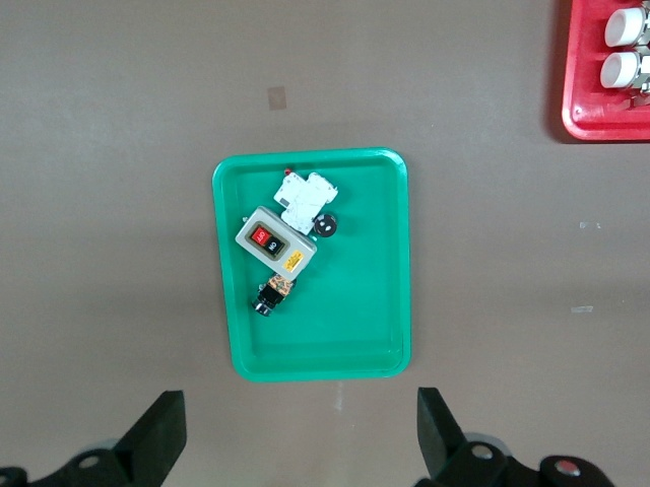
- i need the depth for the point at (49, 135)
- 21.8 inches
- Report the depth value at the point at (129, 33).
- 20.6 inches
- How far does the camera sit from the point at (342, 159)?
- 20.8 inches
- Say the depth of the point at (262, 428).
- 25.1 inches
- Check whether the distance from the camera to the point at (92, 309) exceeds 40 inches. True or false?
- false
- Is the point at (339, 42) nearer the camera than the point at (406, 385), or is it the reverse?
- the point at (339, 42)
- what's the real distance the point at (339, 42) to the point at (342, 159)
- 6.1 inches
